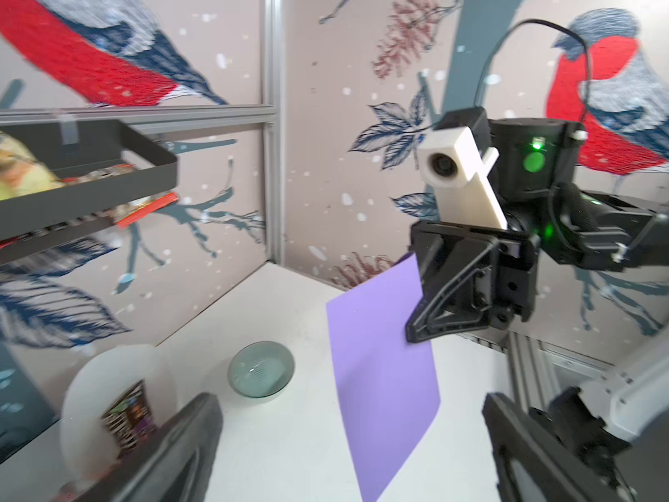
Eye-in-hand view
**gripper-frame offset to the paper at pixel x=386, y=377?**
Shift 0.018 metres right, 0.051 metres down and 0.052 metres forward.

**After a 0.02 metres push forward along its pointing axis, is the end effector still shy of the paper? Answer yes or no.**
Yes.

